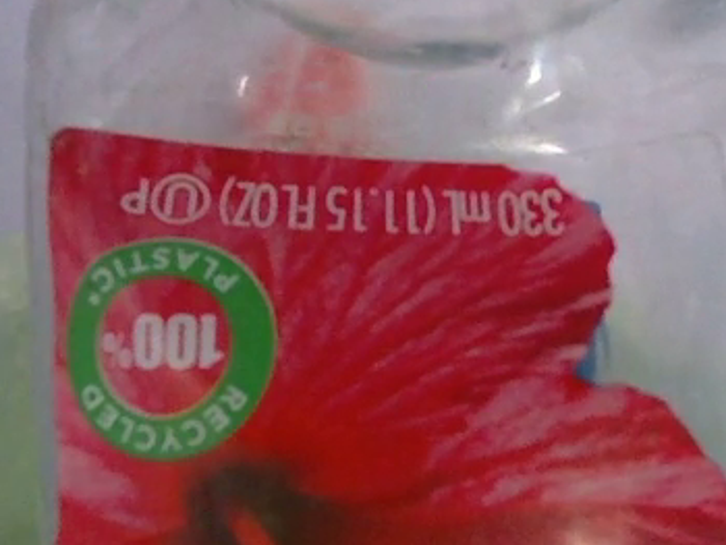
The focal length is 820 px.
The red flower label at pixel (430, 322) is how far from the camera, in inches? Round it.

3

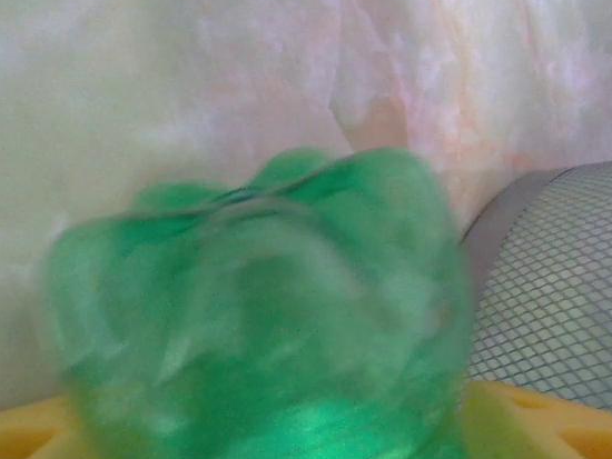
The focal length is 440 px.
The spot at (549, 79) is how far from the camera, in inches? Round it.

8

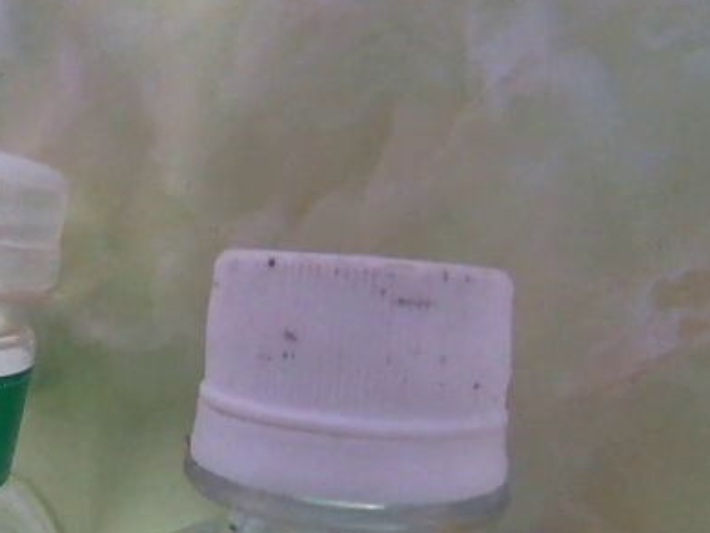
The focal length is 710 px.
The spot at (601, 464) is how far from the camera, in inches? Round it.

4

